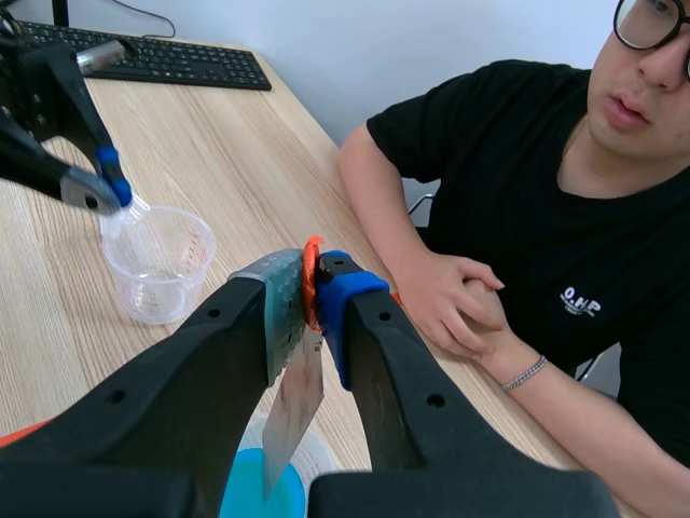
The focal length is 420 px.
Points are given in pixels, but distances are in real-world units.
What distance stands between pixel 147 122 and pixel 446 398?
2.192 ft

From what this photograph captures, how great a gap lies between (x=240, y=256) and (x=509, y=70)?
1.467 ft

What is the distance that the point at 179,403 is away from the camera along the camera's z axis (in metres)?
0.069

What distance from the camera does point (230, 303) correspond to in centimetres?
9.2

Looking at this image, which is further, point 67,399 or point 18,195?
point 18,195

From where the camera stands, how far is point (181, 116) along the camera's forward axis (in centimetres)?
65.6

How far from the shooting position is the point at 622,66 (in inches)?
15.61

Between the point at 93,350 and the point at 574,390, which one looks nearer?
the point at 93,350

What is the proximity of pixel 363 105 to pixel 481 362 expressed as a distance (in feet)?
2.079

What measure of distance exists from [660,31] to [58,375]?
0.592 meters

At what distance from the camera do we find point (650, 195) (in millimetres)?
488

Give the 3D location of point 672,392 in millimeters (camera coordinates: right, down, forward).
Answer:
(361, 152, 468)

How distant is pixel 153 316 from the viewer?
1.324 feet

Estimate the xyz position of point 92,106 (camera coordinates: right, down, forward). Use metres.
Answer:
(-0.143, -0.083, 0.231)

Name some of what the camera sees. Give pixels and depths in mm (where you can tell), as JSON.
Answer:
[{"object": "clip", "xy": [311, 270]}, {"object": "black keyboard", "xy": [161, 63], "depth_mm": 704}]

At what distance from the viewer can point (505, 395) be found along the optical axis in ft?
1.731

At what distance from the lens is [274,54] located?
0.891 meters

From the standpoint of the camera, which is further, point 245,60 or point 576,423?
point 245,60
